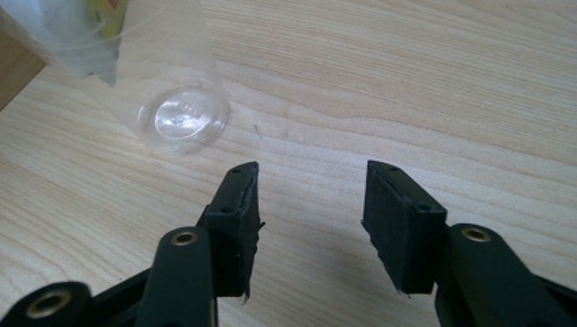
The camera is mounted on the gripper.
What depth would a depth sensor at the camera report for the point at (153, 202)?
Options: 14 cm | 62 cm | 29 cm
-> 14 cm
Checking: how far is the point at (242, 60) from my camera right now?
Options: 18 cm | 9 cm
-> 18 cm
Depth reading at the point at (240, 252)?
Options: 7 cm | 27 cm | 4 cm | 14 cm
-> 7 cm
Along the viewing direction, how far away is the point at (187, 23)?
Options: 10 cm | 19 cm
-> 19 cm
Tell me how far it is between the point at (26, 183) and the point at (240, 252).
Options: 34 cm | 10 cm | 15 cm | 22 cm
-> 15 cm
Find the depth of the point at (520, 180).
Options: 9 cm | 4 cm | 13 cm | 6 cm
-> 13 cm
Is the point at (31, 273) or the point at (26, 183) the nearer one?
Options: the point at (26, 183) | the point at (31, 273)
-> the point at (31, 273)
